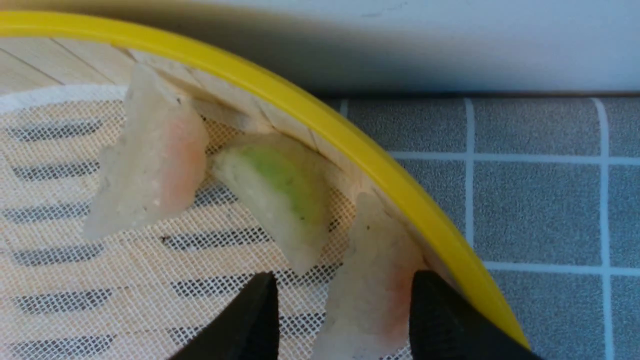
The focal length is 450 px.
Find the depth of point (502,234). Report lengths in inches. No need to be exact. 6in
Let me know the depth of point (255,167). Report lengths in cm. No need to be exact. 13cm
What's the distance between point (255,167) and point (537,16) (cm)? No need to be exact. 8cm
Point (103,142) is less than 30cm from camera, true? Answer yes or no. Yes
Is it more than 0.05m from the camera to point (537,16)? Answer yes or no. Yes
